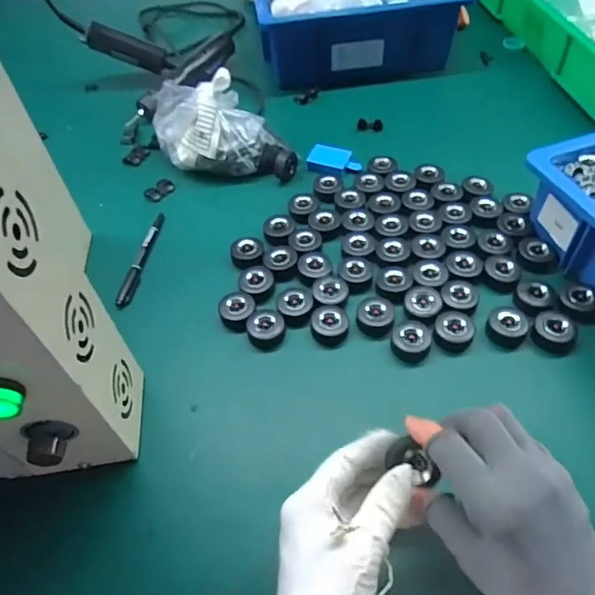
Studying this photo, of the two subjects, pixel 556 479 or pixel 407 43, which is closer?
pixel 556 479

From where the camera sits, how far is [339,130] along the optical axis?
0.701 metres

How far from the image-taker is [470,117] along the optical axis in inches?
28.42

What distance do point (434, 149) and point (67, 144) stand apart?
1.738 ft

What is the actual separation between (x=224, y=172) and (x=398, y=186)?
0.726ft

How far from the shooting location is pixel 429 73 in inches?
30.41

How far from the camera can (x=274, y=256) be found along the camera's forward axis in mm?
538

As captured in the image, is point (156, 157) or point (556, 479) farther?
point (156, 157)

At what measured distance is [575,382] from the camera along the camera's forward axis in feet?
1.510

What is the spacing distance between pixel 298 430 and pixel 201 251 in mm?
234

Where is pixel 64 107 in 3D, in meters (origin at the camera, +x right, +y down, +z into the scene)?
(-0.361, -0.293, 0.764)

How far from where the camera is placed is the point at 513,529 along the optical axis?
0.894ft

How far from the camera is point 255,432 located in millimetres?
441

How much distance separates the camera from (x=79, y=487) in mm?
409

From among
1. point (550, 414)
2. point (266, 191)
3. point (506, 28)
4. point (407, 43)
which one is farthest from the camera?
point (506, 28)

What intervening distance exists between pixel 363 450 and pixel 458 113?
56.6 centimetres

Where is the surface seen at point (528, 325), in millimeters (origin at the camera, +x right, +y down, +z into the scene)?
(219, 27, 468)

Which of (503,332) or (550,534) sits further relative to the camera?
(503,332)

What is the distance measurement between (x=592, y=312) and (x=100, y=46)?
0.759 meters

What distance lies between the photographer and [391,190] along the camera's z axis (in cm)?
59.6

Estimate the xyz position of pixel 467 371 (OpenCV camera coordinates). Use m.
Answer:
(0.162, 0.071, 0.469)

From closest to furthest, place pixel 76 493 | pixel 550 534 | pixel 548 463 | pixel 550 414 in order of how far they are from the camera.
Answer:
pixel 550 534, pixel 548 463, pixel 76 493, pixel 550 414

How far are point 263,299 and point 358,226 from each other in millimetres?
141
